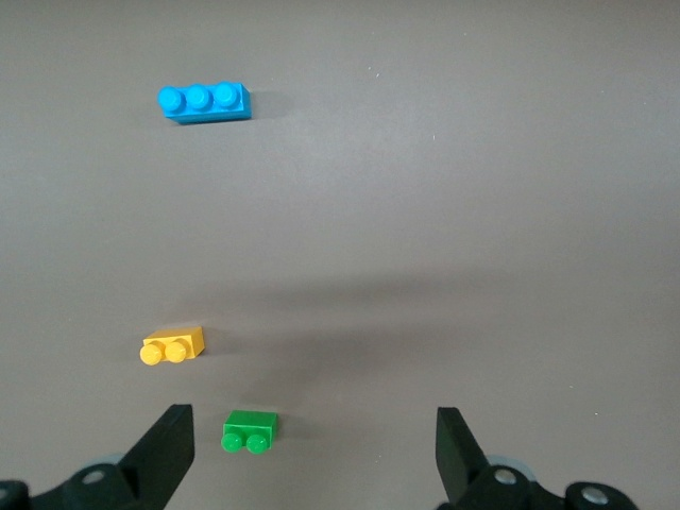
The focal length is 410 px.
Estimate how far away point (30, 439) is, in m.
0.574
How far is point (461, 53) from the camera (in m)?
0.497
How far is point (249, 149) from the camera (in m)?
0.516
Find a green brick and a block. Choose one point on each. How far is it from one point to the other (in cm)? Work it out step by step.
Green brick: at (251, 429), depth ≈ 52.6 cm
Block: at (199, 103), depth ≈ 46.0 cm
Offset across the image ≈ 39.6 cm
Depth offset = 52.6 - 46.0 = 6.6 cm
Total distance = sqrt(offset across the image^2 + depth offset^2) = sqrt(39.6^2 + 6.6^2) = 40.1 cm
